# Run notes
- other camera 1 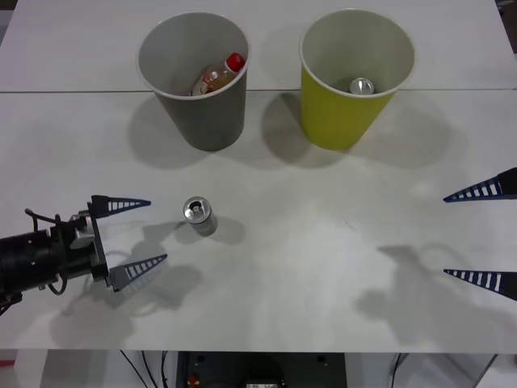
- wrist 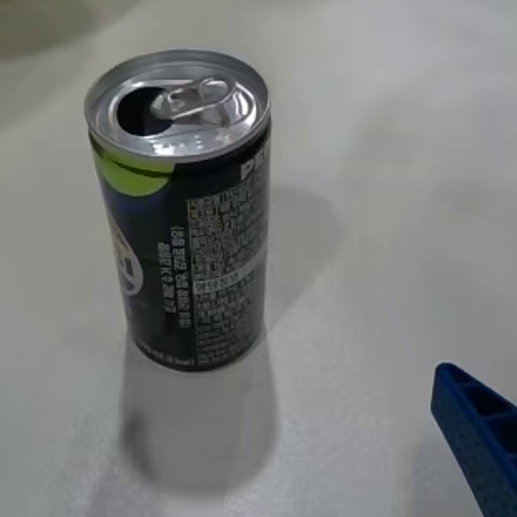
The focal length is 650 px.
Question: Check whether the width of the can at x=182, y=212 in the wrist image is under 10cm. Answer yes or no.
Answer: Yes

